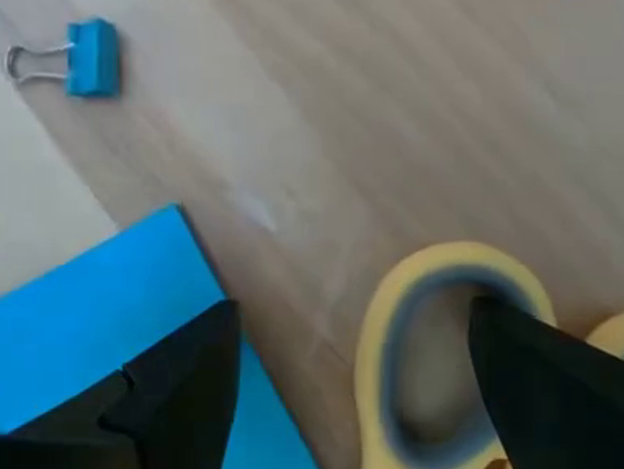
left-right and up-down from the gripper axis to the small blue binder clip @ (x=90, y=79) (cm; positive means right and up): -5.2, 4.7
